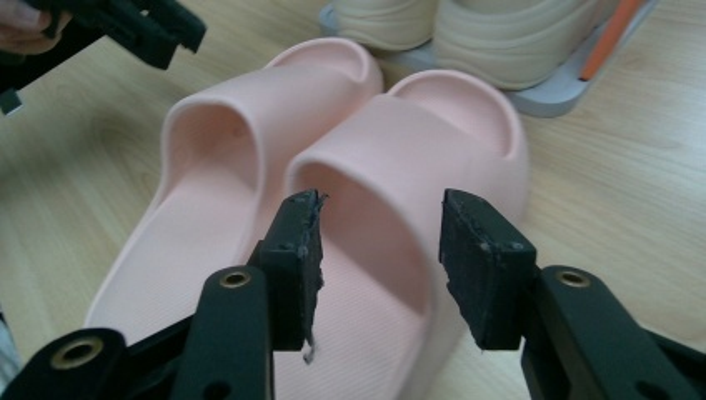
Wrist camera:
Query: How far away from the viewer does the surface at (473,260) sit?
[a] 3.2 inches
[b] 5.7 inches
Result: [a] 3.2 inches
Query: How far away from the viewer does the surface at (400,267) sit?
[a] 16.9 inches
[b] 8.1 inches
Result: [b] 8.1 inches
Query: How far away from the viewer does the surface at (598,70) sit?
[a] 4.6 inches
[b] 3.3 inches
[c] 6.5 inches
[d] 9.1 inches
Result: [d] 9.1 inches
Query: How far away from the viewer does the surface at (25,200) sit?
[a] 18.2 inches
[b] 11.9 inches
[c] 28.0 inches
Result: [b] 11.9 inches
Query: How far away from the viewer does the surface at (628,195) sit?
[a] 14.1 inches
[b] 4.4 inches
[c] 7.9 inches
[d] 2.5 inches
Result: [c] 7.9 inches
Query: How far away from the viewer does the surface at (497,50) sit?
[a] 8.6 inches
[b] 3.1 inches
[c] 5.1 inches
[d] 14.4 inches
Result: [a] 8.6 inches
